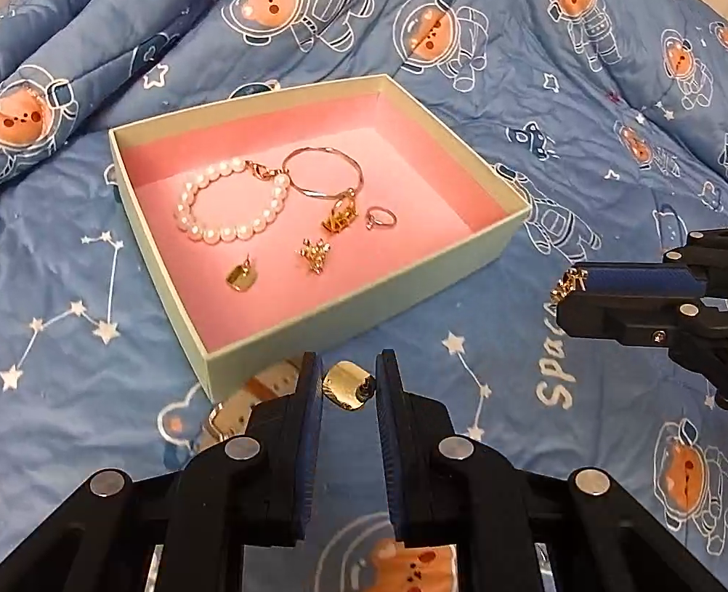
distance camera to the surface at (91, 346): 0.181 m
camera-to-surface at (346, 536) distance: 0.167 m
the surface at (530, 239) camera range: 0.301 m
